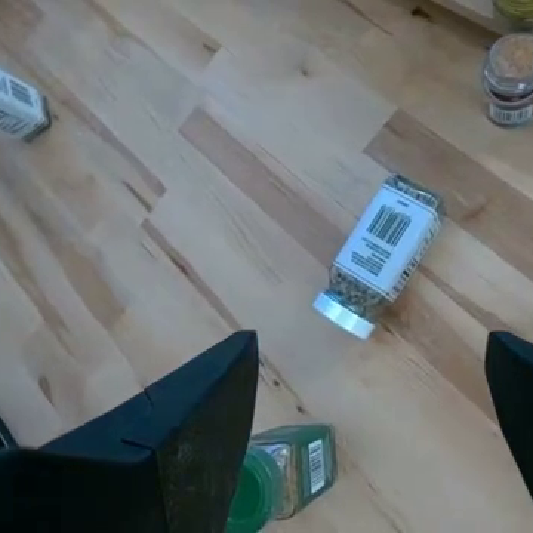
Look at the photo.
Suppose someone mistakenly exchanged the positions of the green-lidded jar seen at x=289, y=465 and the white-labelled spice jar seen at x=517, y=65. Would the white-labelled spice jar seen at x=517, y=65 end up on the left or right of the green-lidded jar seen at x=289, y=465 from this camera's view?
left
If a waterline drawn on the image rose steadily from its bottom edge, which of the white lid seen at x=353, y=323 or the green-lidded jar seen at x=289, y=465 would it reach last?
the white lid
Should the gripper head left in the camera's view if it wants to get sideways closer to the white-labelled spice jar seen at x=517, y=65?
no
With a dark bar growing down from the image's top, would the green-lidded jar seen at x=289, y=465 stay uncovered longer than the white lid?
yes
